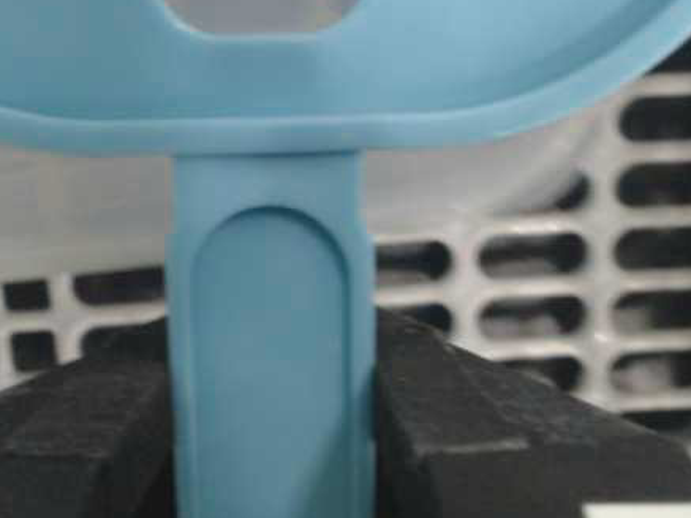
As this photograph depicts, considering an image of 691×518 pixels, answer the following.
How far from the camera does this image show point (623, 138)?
0.213 m

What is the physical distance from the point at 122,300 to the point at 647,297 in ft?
0.377

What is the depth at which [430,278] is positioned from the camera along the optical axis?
0.720ft

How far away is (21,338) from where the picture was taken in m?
0.217

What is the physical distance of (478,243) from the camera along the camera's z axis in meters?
0.215

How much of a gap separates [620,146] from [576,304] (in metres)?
0.037

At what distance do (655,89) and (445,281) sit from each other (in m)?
0.057

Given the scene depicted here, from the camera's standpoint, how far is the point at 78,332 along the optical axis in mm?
213

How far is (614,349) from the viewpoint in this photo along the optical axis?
0.724ft

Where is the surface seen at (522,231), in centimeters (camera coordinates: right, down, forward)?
(3.7, -0.6, 21.4)

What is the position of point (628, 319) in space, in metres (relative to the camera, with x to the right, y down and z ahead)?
(0.062, 0.013, 0.224)

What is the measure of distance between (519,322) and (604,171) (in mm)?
38

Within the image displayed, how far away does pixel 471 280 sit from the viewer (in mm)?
216

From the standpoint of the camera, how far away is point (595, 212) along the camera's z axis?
0.698 ft

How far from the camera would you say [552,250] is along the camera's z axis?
0.726 ft

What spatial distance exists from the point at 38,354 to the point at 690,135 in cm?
14.7

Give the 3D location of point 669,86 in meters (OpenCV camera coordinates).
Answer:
(0.064, -0.034, 0.204)

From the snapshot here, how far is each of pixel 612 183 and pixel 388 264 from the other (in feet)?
0.163
